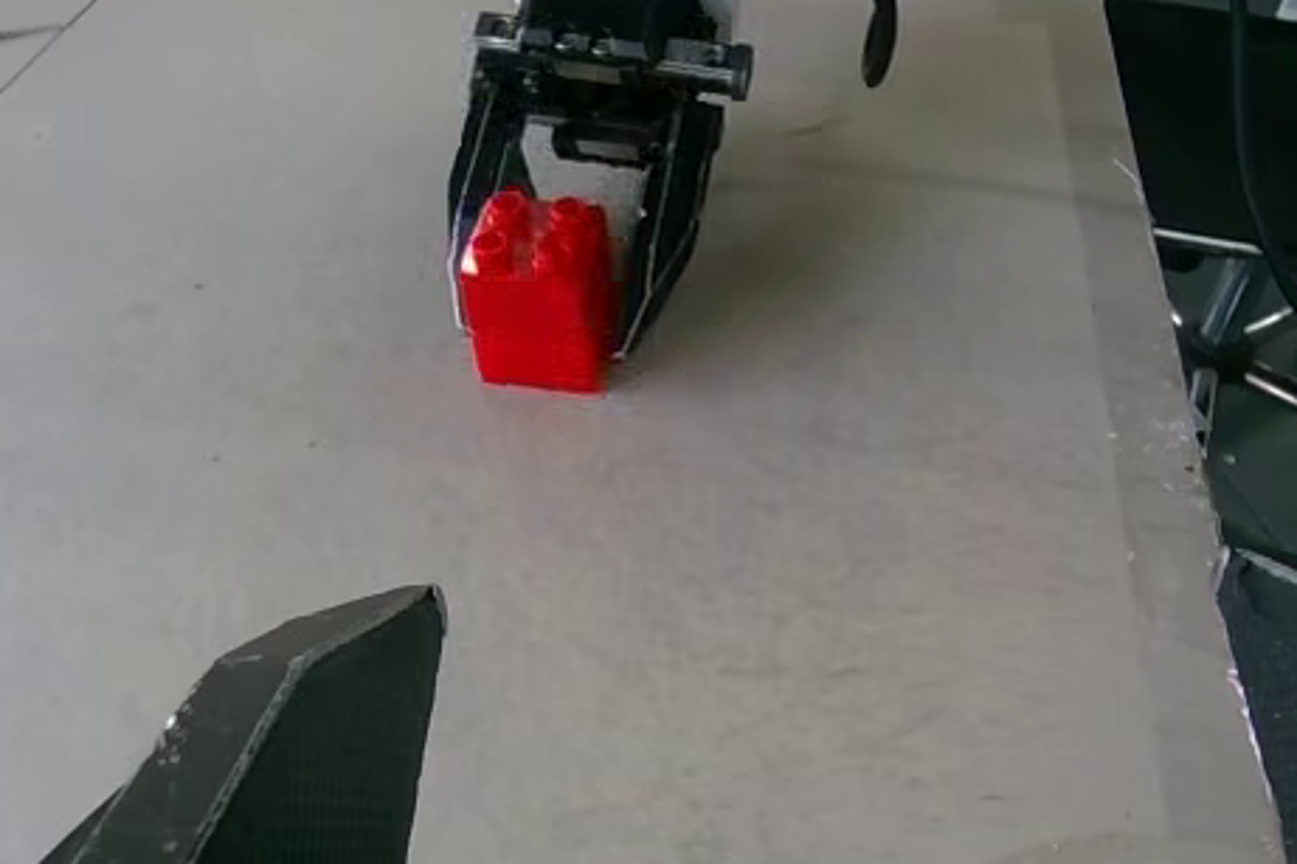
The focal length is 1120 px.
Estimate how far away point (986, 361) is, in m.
0.301
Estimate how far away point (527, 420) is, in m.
0.285
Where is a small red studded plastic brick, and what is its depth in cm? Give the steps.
Position in the image: (535, 257)
Edges: (526, 384), (546, 205)
Apparent span = √((546 - 526)² + (384 - 205)²) = 180 px
Real span ≈ 4.5 cm
Depth = focal length · real span / apparent span = 1120 · 4.5 / 180 = 28.0 cm
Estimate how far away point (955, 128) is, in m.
0.374
